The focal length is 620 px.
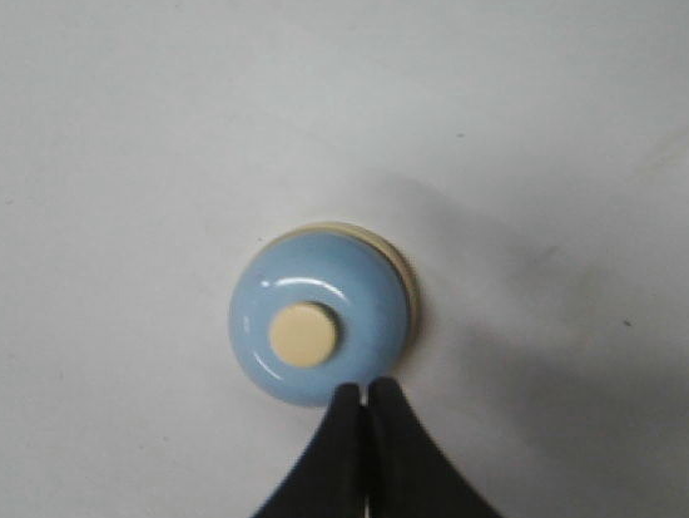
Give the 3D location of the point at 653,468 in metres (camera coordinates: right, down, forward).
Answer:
(0.107, 0.073, 0.213)

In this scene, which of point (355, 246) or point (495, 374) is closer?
point (355, 246)

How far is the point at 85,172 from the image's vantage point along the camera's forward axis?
0.229m

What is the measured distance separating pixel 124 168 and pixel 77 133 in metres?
0.022

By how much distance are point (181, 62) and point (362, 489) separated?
177 mm

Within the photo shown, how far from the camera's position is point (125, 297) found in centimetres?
23.1

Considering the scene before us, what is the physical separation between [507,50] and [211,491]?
19.0cm

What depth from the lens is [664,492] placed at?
0.699ft

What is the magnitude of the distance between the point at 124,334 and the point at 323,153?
10.0cm

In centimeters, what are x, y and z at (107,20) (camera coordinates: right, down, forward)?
(-8.4, -8.4, 22.3)

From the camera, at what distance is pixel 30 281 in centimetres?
23.5

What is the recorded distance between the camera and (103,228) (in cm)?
23.0

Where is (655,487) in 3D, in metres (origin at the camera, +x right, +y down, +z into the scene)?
(0.108, 0.079, 0.213)

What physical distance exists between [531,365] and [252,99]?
0.135 m

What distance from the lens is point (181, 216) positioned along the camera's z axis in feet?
0.741

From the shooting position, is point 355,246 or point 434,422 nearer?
point 355,246

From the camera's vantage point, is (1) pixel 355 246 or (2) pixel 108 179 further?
(2) pixel 108 179

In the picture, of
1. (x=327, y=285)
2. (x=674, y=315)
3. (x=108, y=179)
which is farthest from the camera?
(x=108, y=179)

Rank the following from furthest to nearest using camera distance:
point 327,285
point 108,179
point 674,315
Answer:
point 108,179 > point 674,315 > point 327,285

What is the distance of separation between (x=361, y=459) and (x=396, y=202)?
136 mm

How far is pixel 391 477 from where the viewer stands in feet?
0.266

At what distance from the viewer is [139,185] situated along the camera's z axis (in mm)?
227

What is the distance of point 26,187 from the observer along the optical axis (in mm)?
232
